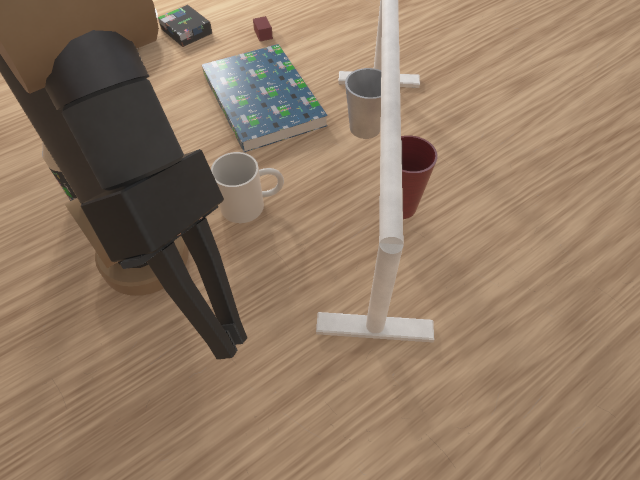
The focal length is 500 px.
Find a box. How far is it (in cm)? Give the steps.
Position in the image: (185, 25)
Edges: (166, 33), (204, 17)
Size in pixels = √((204 - 166)² + (33 - 17)²) = 41 px
Real size ≈ 8.8 cm
Depth = focal length · real size / size in pixels = 500 · 8.8 / 41 = 107.3 cm
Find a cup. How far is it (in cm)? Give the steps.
Position in the image: (364, 107)
Edges: (363, 68), (363, 138)
Size in pixels = 138 - 68 = 70 px
Real size ≈ 10.4 cm
Depth = focal length · real size / size in pixels = 500 · 10.4 / 70 = 74.3 cm
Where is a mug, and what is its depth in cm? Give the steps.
Position in the image: (247, 194)
Edges: (214, 163), (263, 204)
Size in pixels = √((263 - 214)² + (204 - 163)²) = 64 px
Real size ≈ 9.8 cm
Depth = focal length · real size / size in pixels = 500 · 9.8 / 64 = 76.6 cm
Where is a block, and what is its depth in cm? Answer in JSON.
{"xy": [262, 28], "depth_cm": 106.6}
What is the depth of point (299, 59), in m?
1.050
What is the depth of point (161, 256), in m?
0.411
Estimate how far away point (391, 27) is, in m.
0.733
